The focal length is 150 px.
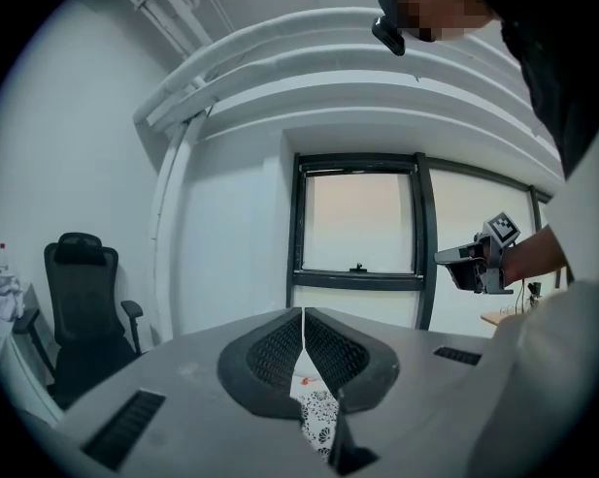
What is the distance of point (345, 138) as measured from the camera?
0.784 m

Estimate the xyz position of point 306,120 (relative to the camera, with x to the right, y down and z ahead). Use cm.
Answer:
(4.0, -69.1, 71.4)

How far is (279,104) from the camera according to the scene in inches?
28.68

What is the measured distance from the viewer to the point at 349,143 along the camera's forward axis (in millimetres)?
822

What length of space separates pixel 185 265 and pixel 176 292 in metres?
0.211

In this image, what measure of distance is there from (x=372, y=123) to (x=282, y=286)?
3.520ft

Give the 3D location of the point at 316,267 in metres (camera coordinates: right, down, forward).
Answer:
(0.110, 0.189, 0.965)

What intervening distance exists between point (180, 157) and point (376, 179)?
1.277 metres

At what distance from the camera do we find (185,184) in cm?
86.6

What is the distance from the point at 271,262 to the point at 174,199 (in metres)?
0.681

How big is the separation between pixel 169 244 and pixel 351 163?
1.253 meters

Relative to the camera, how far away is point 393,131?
0.658 m

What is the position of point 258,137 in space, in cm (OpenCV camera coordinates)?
(-24.9, -62.4, 77.0)

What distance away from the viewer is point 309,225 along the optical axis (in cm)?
99.5

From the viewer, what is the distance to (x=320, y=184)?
0.989 metres

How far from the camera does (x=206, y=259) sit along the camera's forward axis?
2.495 ft

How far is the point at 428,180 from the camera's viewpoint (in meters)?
0.737

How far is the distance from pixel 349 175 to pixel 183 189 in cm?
118.6
